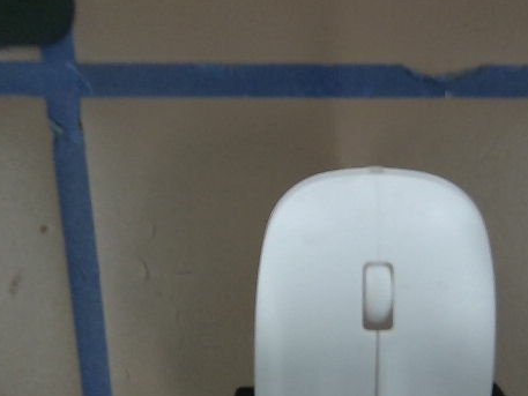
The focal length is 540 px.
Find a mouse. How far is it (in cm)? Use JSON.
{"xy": [376, 321], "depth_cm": 13.4}
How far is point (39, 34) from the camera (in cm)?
15.4
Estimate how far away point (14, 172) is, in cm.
16.4
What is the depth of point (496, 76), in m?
0.163
